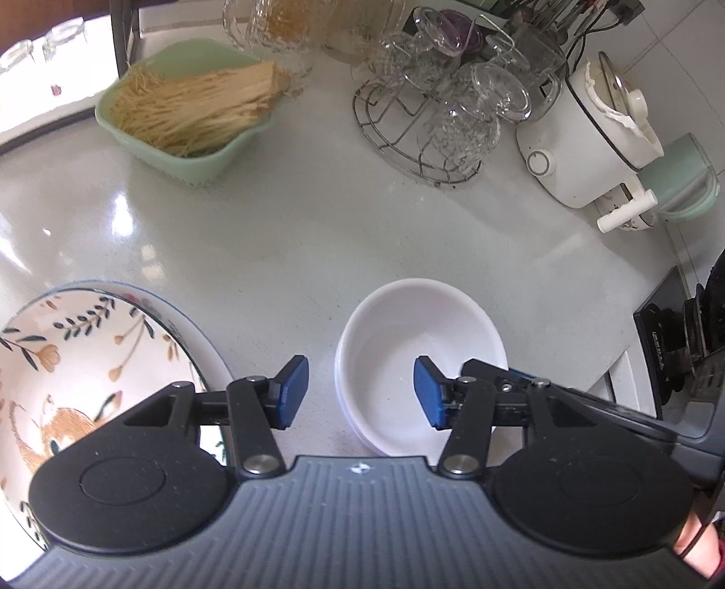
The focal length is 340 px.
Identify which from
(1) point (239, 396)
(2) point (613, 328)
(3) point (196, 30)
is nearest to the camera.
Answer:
(1) point (239, 396)

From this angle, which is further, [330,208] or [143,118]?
[330,208]

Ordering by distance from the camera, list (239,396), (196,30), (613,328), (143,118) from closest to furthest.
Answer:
(239,396), (143,118), (196,30), (613,328)

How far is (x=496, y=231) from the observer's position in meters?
0.357

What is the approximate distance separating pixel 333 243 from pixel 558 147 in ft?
1.099

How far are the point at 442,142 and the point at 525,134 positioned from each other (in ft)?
0.766

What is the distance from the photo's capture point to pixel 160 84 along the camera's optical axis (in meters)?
0.203

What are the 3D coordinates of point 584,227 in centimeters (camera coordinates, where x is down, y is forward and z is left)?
(-9.0, 44.6, -34.6)

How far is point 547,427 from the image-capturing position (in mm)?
70

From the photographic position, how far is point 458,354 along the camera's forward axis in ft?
0.739

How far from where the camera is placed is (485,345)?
0.212 meters

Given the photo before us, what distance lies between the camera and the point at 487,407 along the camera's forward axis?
0.085 metres

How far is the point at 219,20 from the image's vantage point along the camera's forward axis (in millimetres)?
328

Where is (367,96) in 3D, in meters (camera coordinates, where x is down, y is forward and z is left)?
(-0.221, 0.356, -0.005)

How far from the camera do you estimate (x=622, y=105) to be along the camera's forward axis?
0.903 ft

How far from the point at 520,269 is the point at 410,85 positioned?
0.227m

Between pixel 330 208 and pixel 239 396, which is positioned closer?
pixel 239 396

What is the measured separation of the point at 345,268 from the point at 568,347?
0.278 meters

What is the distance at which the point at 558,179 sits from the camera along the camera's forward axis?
15.80 inches

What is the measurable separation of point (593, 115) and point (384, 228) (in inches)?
12.19

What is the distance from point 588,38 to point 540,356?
0.746 metres

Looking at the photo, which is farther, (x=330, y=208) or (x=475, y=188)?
(x=475, y=188)

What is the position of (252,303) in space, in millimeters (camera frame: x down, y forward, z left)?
(13, 239, 80)
